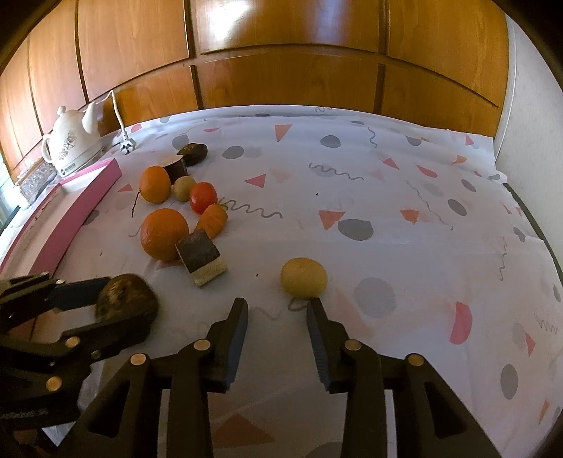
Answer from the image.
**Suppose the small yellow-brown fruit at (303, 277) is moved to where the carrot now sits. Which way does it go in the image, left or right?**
left

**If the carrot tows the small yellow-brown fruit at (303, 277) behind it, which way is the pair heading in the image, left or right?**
left

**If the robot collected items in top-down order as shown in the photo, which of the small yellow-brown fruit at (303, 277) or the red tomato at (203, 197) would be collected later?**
the small yellow-brown fruit

